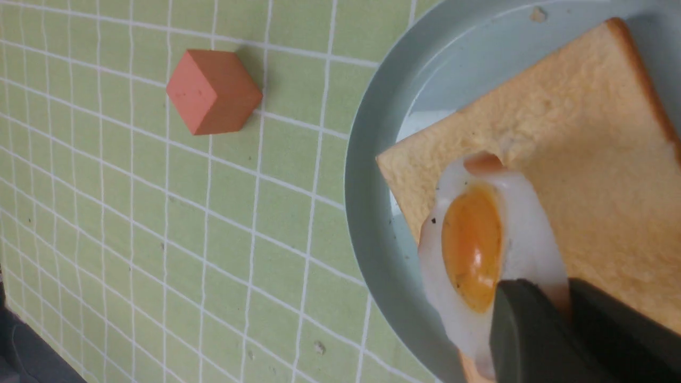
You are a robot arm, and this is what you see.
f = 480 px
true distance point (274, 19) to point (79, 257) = 0.346 m.
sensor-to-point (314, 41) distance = 0.269 m.
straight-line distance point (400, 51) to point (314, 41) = 0.069 m.
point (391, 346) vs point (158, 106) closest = Point (391, 346).
